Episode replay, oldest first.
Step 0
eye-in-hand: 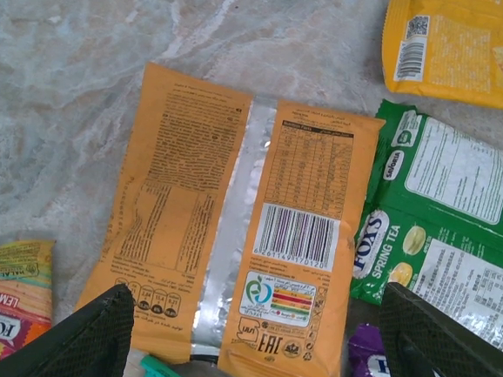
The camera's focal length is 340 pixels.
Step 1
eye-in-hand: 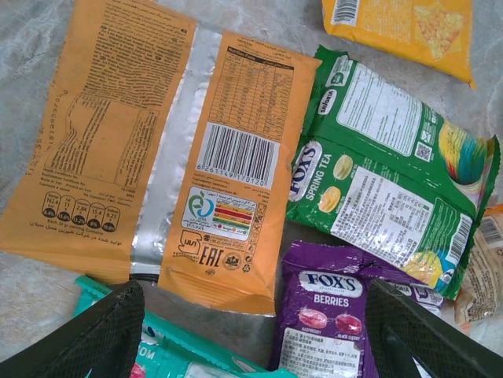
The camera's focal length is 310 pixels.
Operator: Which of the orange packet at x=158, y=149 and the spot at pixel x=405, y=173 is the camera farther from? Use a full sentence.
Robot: Given the orange packet at x=158, y=149 and the spot at pixel x=405, y=173, the farther one from the lens is the spot at pixel x=405, y=173.
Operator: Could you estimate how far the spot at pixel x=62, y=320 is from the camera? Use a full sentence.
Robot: The spot at pixel x=62, y=320 sits 179 millimeters from the camera.
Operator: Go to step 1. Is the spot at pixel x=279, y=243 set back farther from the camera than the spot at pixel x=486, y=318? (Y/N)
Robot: N
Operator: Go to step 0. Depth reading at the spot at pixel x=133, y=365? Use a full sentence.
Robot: The spot at pixel x=133, y=365 has a depth from the camera of 209 millimeters.
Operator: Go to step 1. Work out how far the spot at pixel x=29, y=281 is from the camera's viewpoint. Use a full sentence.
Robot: The z-distance from the camera to the spot at pixel x=29, y=281 is 176 millimeters.
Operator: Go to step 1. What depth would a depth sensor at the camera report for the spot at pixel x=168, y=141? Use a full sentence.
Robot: Seen from the camera, the spot at pixel x=168, y=141 lies at a depth of 168 millimeters.
